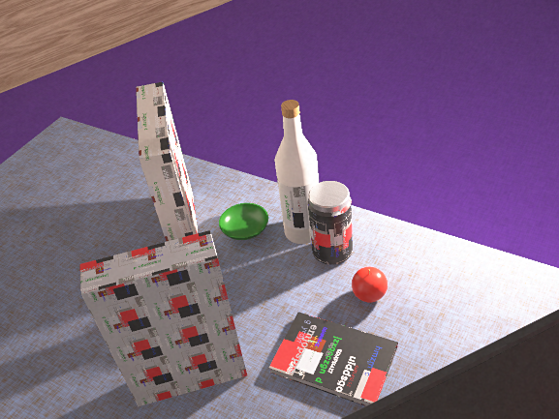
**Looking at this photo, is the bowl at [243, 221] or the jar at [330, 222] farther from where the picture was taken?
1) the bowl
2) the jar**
1)

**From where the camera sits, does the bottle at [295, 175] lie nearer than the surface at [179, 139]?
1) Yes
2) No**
1)

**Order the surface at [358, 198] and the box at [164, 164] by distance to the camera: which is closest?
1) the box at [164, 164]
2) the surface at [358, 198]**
1)

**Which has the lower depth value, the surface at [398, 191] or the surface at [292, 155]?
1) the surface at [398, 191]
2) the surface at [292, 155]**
2)

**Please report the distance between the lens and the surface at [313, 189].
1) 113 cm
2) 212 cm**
1)

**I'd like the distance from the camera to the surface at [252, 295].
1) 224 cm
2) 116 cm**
2)

